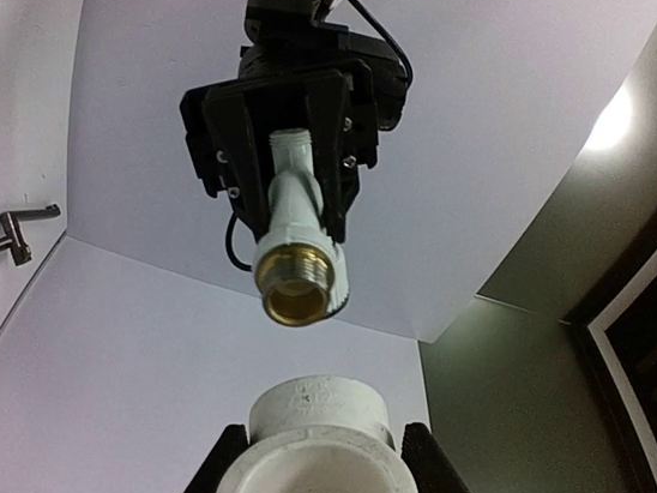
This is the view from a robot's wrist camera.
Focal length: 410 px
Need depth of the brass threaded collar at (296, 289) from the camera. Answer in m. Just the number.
0.115

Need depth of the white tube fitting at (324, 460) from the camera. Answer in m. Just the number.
0.071

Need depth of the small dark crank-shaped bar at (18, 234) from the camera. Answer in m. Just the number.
0.520

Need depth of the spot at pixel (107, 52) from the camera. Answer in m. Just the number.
0.595

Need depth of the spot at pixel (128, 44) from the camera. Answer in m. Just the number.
0.592

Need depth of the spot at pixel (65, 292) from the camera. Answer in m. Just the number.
0.753

